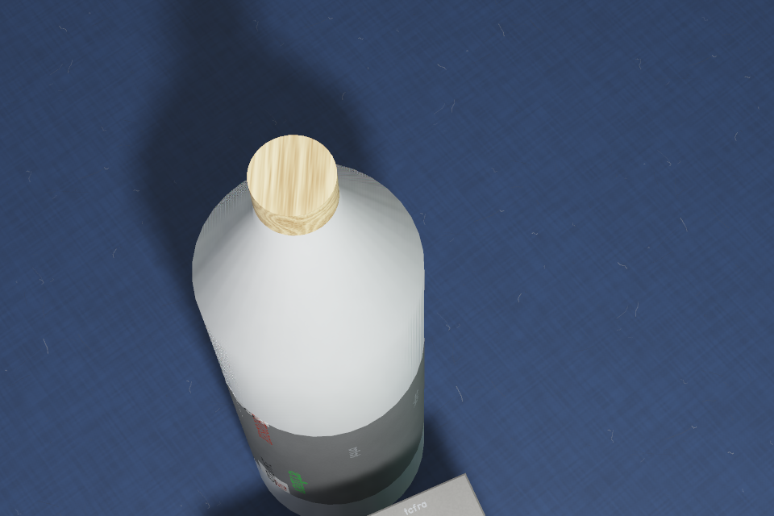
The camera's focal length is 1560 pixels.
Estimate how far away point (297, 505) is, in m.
0.772
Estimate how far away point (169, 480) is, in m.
0.799
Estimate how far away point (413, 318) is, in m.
0.589
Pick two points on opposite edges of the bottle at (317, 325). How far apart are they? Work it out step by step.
Physical size ≈ 8.7 cm
Edge pixels: (205, 325), (423, 325)
Size in the image = 423 − 205 = 218 px
